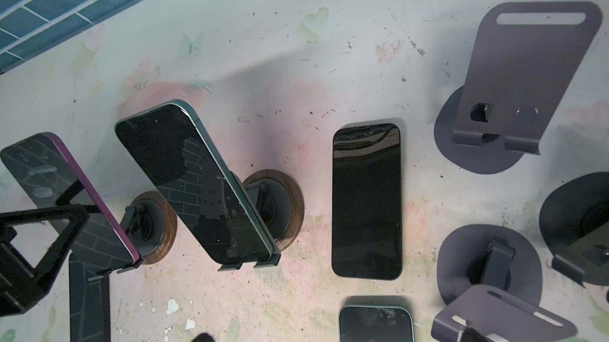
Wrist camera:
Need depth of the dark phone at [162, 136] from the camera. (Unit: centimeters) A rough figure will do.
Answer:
Around 18 centimeters.
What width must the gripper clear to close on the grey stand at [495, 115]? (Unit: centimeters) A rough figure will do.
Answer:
Approximately 6 centimeters.
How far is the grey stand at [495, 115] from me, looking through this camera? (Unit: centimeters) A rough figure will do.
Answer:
Approximately 18 centimeters.
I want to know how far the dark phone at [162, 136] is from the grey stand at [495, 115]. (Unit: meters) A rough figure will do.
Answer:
Looks like 0.24 meters.
